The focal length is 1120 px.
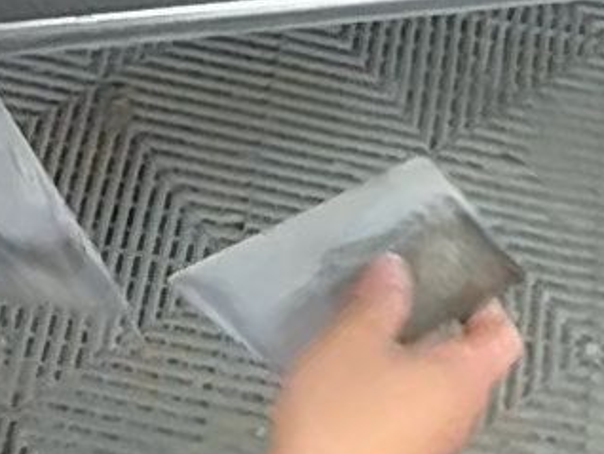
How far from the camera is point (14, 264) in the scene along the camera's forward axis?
347mm

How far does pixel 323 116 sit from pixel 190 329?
21.5 centimetres

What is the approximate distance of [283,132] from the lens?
36.79 inches

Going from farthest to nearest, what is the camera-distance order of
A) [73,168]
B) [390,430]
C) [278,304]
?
[73,168]
[278,304]
[390,430]

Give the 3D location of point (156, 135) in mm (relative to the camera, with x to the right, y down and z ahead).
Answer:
(-121, -76, 922)

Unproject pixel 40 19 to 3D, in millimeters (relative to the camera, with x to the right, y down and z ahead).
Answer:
(-140, -112, 589)

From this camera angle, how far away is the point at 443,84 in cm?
98.1

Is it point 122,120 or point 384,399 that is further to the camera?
point 122,120

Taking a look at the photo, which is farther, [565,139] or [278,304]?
[565,139]

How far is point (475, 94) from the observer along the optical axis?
0.983 m

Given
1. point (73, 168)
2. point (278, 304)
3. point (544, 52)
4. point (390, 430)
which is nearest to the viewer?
point (390, 430)

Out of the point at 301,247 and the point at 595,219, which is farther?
the point at 595,219

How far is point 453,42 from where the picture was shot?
997 millimetres

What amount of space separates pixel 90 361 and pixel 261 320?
428mm

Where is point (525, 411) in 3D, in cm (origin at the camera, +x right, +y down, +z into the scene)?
(17.2, 14.3, 89.7)

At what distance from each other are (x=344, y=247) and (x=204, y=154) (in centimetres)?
46.3

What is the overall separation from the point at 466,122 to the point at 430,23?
0.318 feet

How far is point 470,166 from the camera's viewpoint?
959 millimetres

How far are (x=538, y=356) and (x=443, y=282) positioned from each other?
46.2 centimetres

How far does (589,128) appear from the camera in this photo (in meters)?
0.987

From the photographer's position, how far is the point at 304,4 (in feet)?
2.086

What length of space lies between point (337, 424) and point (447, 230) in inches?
4.69

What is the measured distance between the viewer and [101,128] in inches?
36.06
